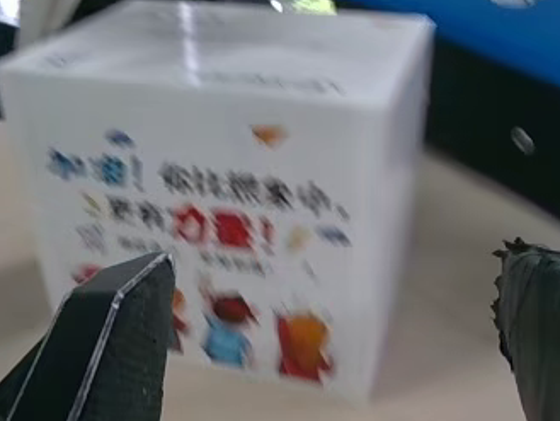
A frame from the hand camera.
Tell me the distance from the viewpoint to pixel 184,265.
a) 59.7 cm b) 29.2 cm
b
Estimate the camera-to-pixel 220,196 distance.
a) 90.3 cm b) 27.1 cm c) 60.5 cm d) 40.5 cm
b
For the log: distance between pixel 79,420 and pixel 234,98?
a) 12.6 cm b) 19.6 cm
b
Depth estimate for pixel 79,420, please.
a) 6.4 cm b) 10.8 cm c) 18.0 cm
a
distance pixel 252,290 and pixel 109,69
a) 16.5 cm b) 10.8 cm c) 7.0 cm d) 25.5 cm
b
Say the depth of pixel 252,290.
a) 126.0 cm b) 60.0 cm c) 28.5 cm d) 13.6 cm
c
